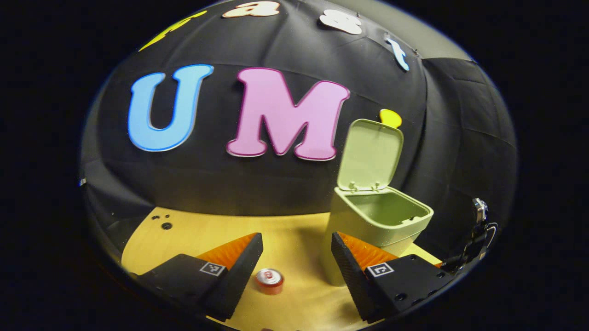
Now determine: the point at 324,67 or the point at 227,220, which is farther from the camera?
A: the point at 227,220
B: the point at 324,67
A: the point at 227,220

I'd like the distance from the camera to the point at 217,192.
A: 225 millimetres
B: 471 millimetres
B: 471 millimetres

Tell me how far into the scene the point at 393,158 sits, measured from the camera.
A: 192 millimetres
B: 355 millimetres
B: 355 millimetres

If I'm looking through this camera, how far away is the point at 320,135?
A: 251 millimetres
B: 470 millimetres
B: 470 millimetres

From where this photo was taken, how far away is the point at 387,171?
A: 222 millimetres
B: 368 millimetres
B: 368 millimetres

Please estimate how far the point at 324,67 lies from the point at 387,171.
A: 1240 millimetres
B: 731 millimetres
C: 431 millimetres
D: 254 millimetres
C: 431 millimetres

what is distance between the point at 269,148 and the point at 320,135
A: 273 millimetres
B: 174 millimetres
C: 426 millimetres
B: 174 millimetres

